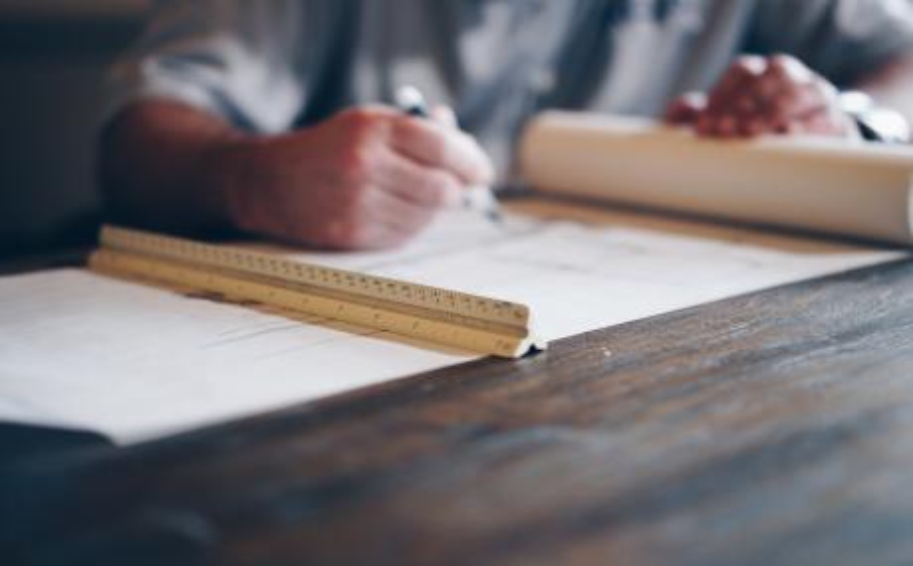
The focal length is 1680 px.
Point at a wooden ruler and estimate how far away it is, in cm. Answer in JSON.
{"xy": [320, 290], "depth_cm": 78.5}
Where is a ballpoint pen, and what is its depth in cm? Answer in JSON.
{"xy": [471, 193], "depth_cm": 102.3}
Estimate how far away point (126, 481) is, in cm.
60.5
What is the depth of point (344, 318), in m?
0.763
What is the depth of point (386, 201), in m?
0.910
